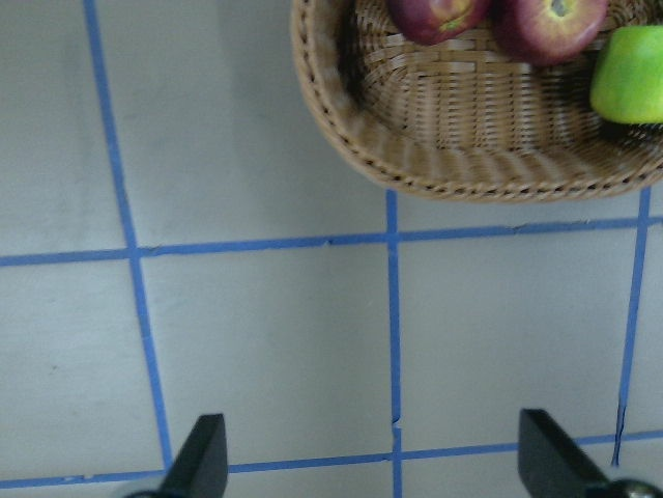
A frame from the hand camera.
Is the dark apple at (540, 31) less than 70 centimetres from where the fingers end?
Yep
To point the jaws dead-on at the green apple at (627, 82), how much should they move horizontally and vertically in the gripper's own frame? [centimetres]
20.4 centimetres to the right, then 15.8 centimetres up
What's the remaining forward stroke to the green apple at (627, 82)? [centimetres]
About 21.3 centimetres
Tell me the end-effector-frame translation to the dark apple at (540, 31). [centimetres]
13.5 centimetres to the right, then 19.2 centimetres up, then 20.7 centimetres forward
